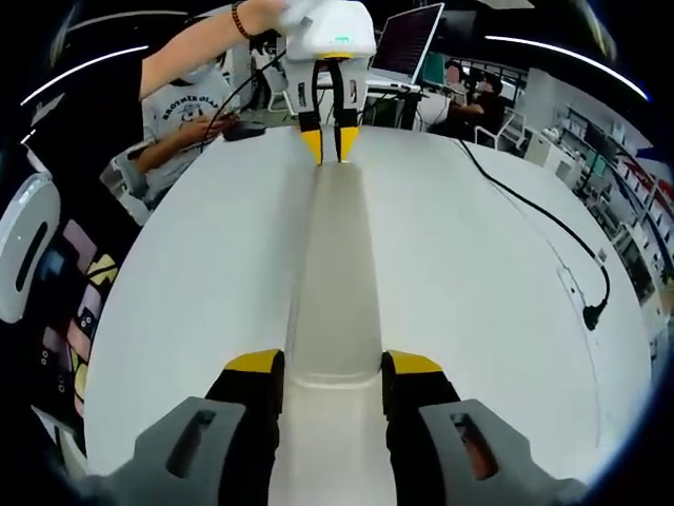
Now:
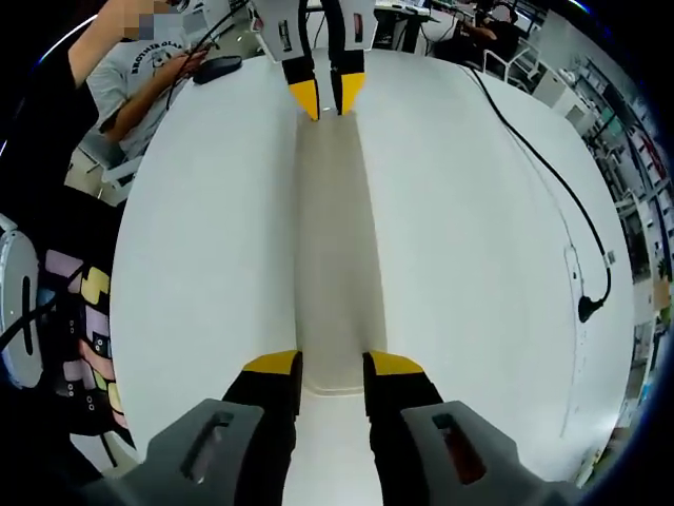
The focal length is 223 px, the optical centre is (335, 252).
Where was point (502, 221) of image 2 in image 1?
[492, 250]
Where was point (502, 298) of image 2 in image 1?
[503, 313]
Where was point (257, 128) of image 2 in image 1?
[276, 177]
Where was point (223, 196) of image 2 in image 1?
[241, 220]
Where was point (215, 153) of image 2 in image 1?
[238, 190]
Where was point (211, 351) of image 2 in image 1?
[197, 346]
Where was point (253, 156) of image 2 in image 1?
[270, 195]
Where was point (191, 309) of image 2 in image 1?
[188, 305]
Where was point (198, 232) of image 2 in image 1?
[212, 244]
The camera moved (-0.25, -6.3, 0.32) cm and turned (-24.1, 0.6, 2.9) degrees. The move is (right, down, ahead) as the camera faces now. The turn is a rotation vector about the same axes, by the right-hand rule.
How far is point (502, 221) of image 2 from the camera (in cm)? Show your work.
In image 1: (492, 250)
Lens distortion: too large to triangulate
Depth by eye ≈ 18.2 cm
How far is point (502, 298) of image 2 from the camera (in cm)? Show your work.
In image 1: (503, 313)
Lens distortion: too large to triangulate
Depth by eye ≈ 15.9 cm
